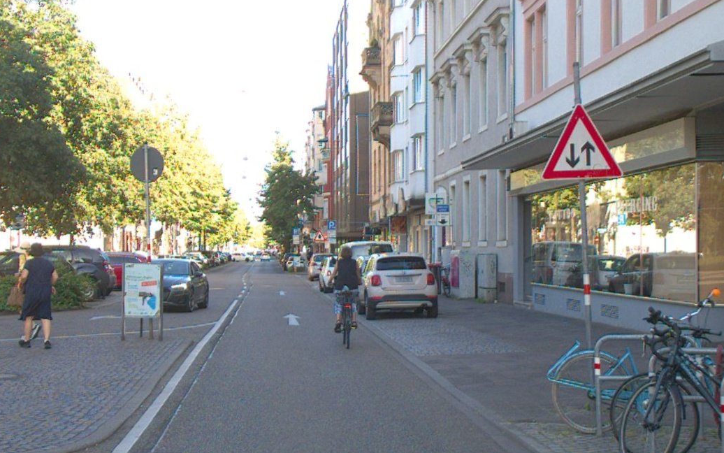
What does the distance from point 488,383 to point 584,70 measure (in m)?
12.1

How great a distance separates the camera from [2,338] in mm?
19871

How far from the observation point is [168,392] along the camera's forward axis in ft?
41.5

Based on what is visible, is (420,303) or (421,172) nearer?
(420,303)

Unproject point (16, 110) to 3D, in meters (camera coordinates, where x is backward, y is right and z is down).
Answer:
(-33.23, -10.25, -3.27)

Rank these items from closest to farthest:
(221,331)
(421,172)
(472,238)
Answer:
(221,331) < (472,238) < (421,172)

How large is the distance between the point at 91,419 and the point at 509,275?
75.7ft

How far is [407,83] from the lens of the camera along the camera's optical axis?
177 ft

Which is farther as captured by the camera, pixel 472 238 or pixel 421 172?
pixel 421 172

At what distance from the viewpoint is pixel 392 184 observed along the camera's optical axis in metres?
56.9

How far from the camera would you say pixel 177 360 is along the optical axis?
15874 mm

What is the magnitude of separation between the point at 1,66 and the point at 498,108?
1444 cm

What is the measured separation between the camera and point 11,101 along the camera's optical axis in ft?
99.2

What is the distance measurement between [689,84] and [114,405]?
8824mm

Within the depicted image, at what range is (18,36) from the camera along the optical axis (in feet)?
106

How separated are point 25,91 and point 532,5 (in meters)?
14.5

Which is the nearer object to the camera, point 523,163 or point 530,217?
point 523,163

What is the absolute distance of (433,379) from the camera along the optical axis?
49.1 feet

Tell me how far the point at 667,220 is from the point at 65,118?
80.0 ft

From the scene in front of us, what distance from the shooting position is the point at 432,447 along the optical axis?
30.8ft

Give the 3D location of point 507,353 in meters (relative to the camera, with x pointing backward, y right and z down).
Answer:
(-18.00, 2.30, 1.92)

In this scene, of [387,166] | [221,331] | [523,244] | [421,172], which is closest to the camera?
[221,331]

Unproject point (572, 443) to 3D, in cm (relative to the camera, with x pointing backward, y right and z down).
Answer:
(-977, 181, 178)
